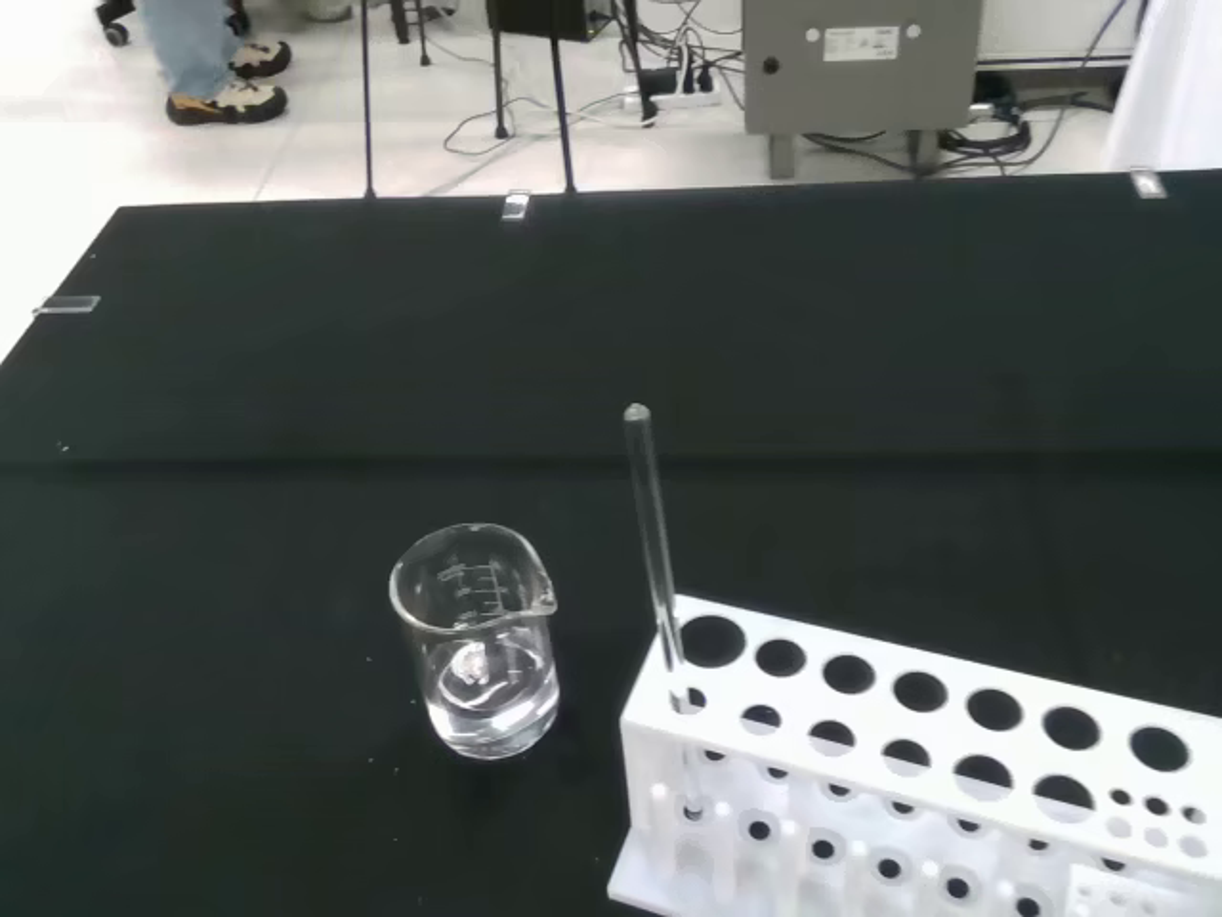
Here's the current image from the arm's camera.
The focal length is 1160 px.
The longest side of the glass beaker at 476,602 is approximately 11cm.
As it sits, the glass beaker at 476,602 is 10cm tall.
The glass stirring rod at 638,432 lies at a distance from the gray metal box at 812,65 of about 205cm.
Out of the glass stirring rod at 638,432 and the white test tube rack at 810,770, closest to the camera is the glass stirring rod.
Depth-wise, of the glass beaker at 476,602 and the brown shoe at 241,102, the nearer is the glass beaker.
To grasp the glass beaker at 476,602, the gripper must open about 6cm.
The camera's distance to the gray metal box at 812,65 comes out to 224cm.
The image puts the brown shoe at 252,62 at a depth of 294cm.
